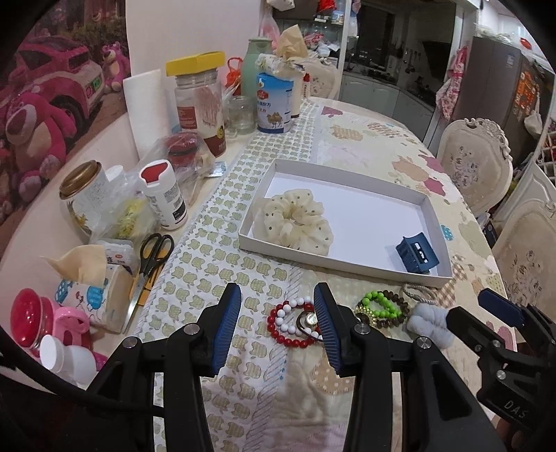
Which side of the frame should the arm head for if it wants to avoid the white bottle seen at <161, 196>: left or right?
Answer:
Right
Viewed from the camera, which direction does the cream dotted scrunchie seen at <294, 222> move if it trades places with the white bottle seen at <161, 196>: right or left?
Answer:
Left
